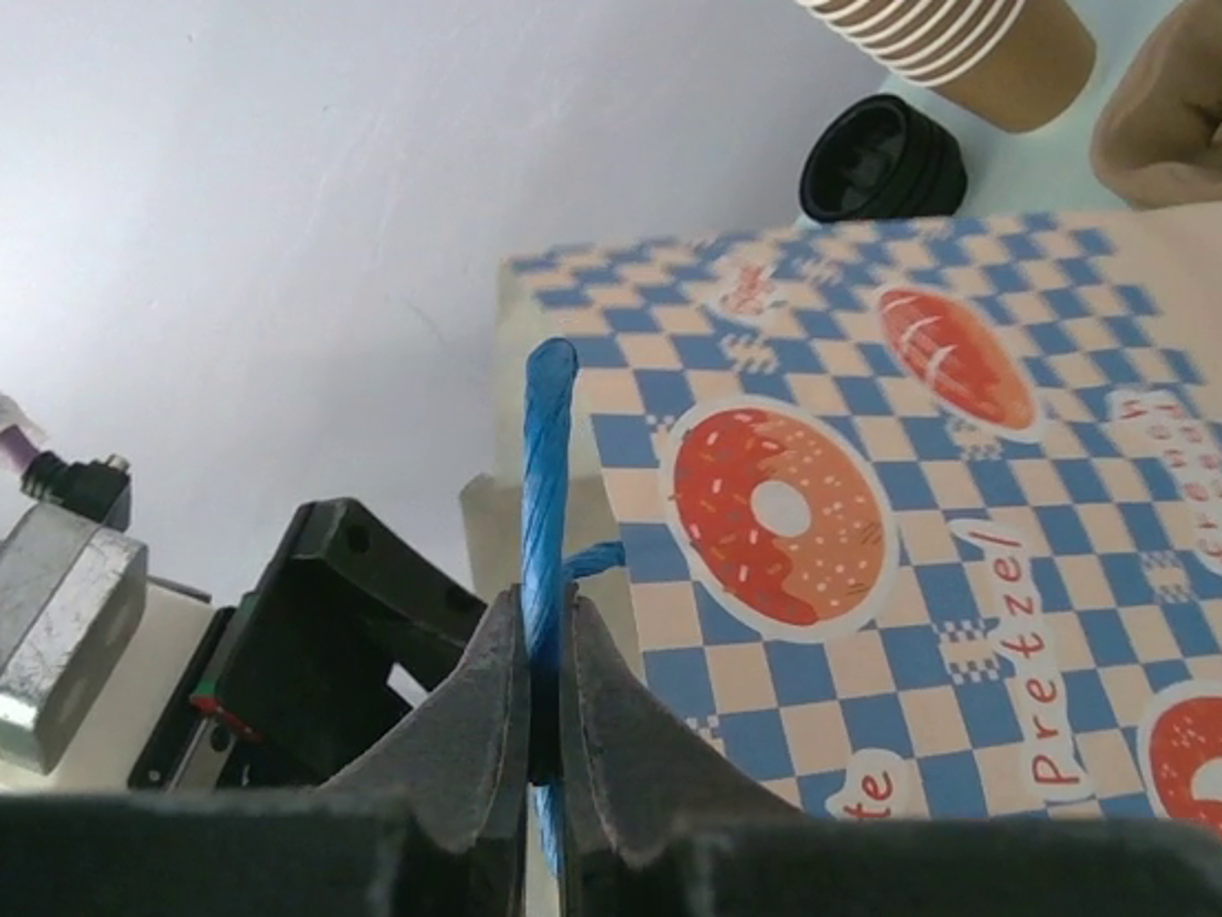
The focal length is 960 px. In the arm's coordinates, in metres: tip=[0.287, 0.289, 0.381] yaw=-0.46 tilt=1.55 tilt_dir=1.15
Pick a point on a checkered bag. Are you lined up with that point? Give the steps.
Checkered bag: at (1083, 655)
Where the gripper would land if it went straight down: (746, 677)
Offset right in the image ≈ 0.028 m
Offset up in the image ≈ 0.012 m
Image right, in the arm's axes = (cos(yaw), sin(yaw)) = (cos(-0.46), sin(-0.46)) = (0.896, -0.444)
Image up, in the arm's axes = (-sin(yaw), cos(yaw)) = (0.444, 0.896)
Move = offset right × image right + offset up × image up = 0.028 × (0.896, -0.444) + 0.012 × (0.444, 0.896) = (0.030, -0.002) m
Target = tip + move = (0.287, 0.289) + (0.030, -0.002) = (0.317, 0.287) m
Length of the move = √(0.030² + (-0.002)²) = 0.030 m
Lined up (within 0.02 m)? 0.030 ≥ 0.02, so no
